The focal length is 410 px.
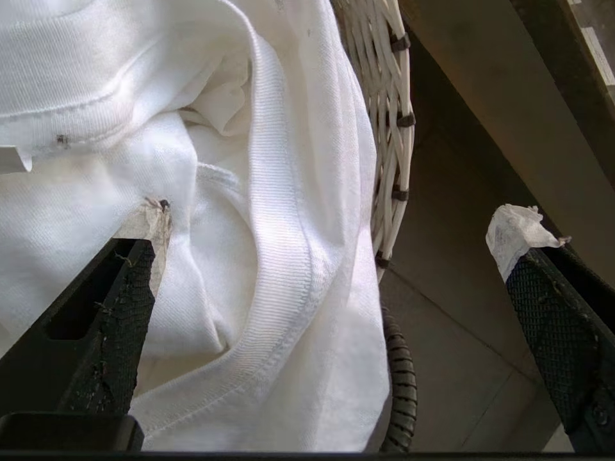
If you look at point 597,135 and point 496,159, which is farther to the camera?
point 496,159

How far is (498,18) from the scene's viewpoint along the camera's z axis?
1.290 ft

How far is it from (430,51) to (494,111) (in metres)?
0.114

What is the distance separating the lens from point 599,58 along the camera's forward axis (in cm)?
35.7

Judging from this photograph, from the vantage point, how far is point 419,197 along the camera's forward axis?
631mm

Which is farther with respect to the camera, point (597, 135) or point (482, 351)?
point (482, 351)

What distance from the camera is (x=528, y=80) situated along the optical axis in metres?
0.441

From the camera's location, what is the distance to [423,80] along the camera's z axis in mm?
557

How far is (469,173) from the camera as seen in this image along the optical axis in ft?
2.142

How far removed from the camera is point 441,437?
0.863m

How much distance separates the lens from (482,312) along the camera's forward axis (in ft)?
2.557

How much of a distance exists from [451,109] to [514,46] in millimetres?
170

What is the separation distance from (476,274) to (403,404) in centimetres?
60.5

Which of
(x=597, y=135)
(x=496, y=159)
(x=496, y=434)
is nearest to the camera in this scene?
(x=597, y=135)

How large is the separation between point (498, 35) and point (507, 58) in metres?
0.031

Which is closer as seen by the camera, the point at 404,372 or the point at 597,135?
the point at 404,372

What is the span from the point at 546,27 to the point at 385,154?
0.823 feet

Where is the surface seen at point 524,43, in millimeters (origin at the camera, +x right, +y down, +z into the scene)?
(208, -179, 397)

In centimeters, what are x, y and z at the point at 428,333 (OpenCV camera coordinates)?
(21.6, 18.6, 74.1)

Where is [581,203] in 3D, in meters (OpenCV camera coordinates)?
(0.391, -0.038, 0.594)

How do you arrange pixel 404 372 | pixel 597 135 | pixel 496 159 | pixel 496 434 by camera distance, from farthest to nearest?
1. pixel 496 434
2. pixel 496 159
3. pixel 597 135
4. pixel 404 372

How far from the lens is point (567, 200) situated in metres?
0.611

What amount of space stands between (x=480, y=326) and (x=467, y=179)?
307 millimetres
